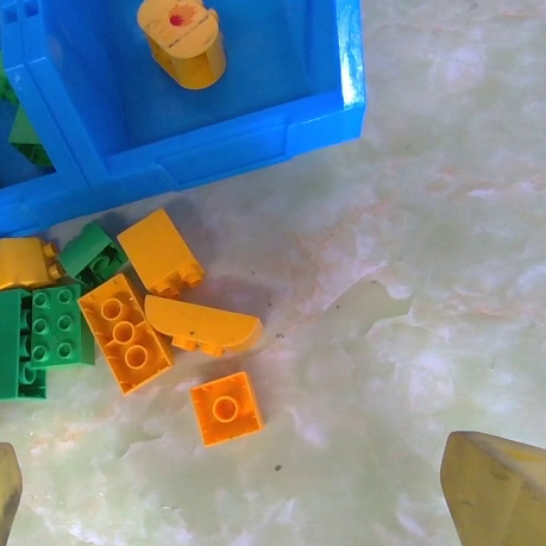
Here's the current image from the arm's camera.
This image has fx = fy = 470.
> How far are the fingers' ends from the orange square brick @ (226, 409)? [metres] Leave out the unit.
0.157
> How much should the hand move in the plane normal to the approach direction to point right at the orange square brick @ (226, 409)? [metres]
0.001 to the right; 0.094 down
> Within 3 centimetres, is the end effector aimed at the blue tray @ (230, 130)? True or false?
false
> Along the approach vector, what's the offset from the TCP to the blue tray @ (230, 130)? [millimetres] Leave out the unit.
188
